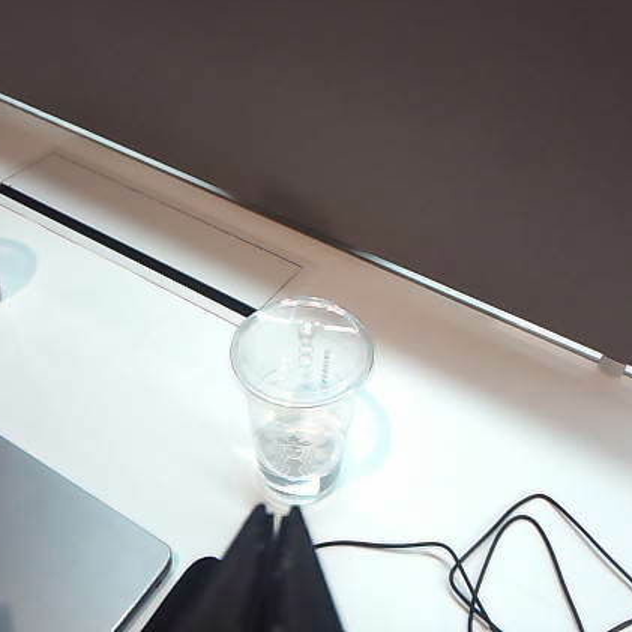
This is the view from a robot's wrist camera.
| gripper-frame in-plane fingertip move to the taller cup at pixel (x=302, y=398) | left: 2.3 cm, down: 21.1 cm |
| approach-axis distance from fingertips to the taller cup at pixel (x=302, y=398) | 26.0 cm |
